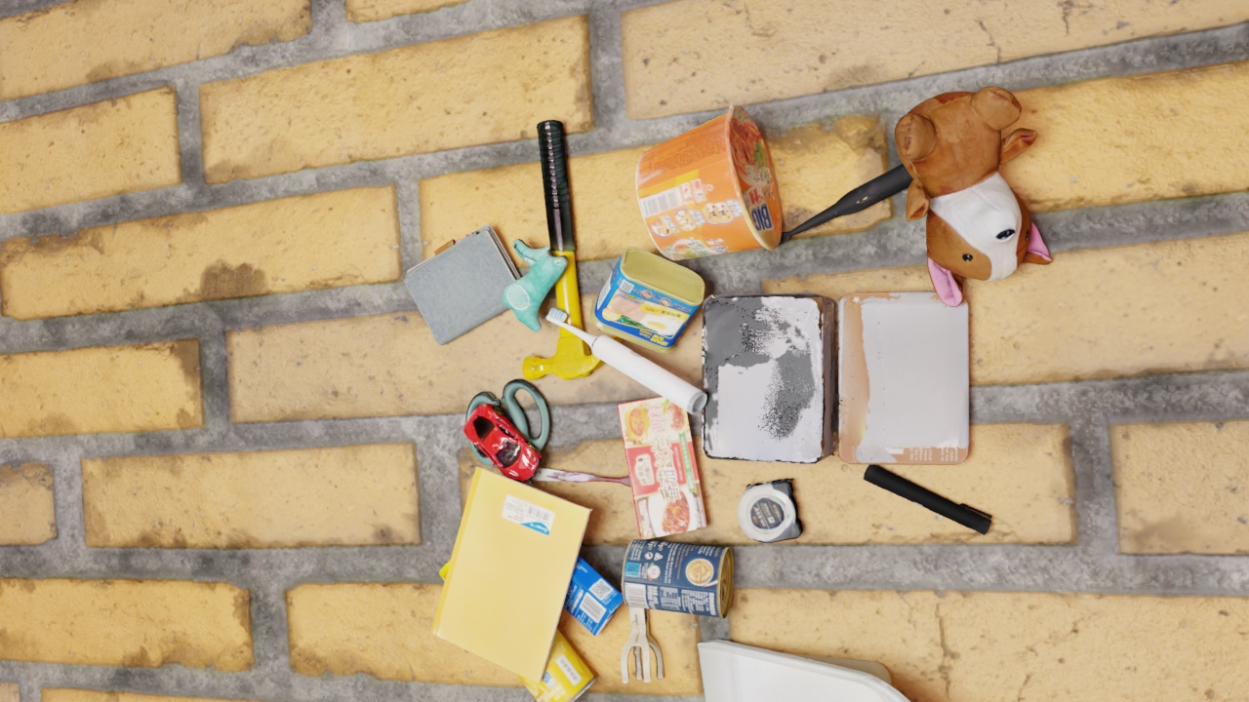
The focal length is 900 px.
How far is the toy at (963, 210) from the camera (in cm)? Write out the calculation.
Opposite edges: (930, 97), (959, 305)
Physical size ≈ 20.0 cm
Size in the image = √((959 − 930)² + (305 − 97)²) = 210 px
Distance = focal length × physical size ÷ size in the image = 900 × 20.0 ÷ 210 = 85.7 cm
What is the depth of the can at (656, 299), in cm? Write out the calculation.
Opposite edges: (605, 281), (690, 319)
Physical size ≈ 10.0 cm
Size in the image = √((690 − 605)² + (319 − 281)²) = 93 px
Distance = focal length × physical size ÷ size in the image = 900 × 10.0 ÷ 93 = 96.8 cm
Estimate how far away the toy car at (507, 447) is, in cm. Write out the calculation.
Opposite edges: (471, 412), (534, 474)
Physical size ≈ 10.3 cm
Size in the image = √((534 − 471)² + (474 − 412)²) = 88 px
Distance = focal length × physical size ÷ size in the image = 900 × 10.3 ÷ 88 = 105.3 cm
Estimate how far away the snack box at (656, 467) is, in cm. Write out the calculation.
Opposite edges: (650, 398), (674, 534)
Physical size ≈ 15.4 cm
Size in the image = √((674 − 650)² + (534 − 398)²) = 138 px
Distance = focal length × physical size ÷ size in the image = 900 × 15.4 ÷ 138 = 100.4 cm
